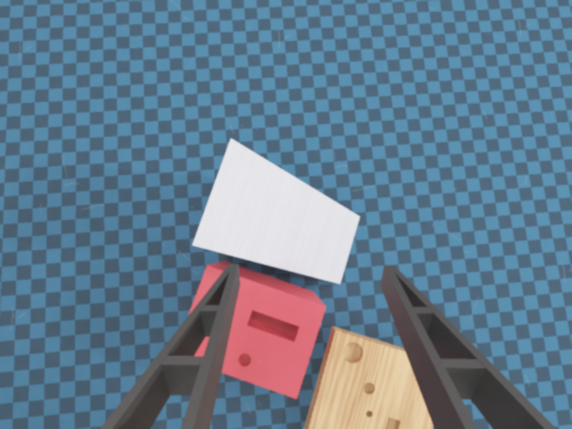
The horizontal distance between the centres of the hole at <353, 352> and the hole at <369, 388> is 3.4 centimetres.
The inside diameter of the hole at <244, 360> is 0.9 centimetres.
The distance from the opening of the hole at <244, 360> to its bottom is 0.5 centimetres.
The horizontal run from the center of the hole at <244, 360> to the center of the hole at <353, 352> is 9.5 centimetres.
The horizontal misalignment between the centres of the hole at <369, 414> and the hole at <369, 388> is 2.2 centimetres.
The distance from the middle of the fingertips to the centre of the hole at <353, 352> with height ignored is 9.9 centimetres.
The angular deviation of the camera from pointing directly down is 7°.
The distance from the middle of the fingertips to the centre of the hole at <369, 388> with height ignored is 13.3 centimetres.
